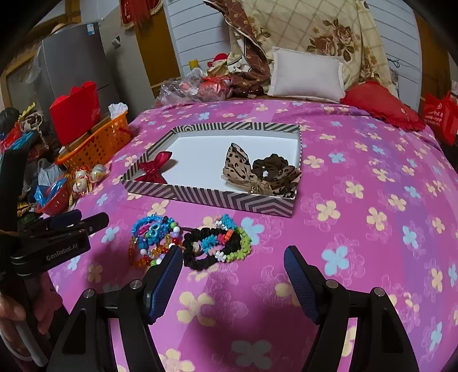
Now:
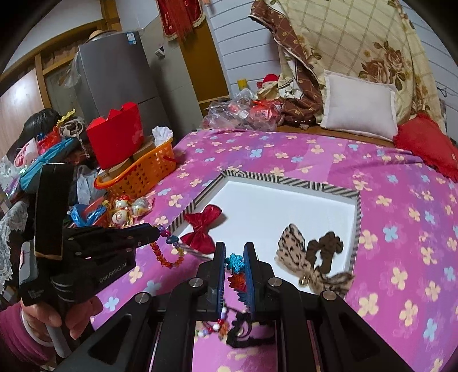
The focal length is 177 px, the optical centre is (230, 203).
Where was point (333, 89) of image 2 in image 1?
[281, 62]
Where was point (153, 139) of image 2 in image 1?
[109, 114]
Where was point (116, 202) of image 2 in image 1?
[76, 173]
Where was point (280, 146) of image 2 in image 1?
[226, 109]
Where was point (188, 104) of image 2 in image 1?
[141, 90]
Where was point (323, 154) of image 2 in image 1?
[268, 111]
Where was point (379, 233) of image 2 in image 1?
[324, 157]
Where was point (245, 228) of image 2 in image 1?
[194, 168]
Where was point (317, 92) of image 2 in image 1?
[265, 66]
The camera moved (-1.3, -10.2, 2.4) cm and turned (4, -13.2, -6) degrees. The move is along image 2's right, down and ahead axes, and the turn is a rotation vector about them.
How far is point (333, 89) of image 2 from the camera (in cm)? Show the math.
In image 1: (281, 62)
Lens distortion: too large to triangulate
Depth by eye ≈ 65.7 cm
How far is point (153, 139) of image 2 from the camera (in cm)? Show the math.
In image 1: (109, 114)
Lens distortion: too large to triangulate
Depth by eye ≈ 56.8 cm
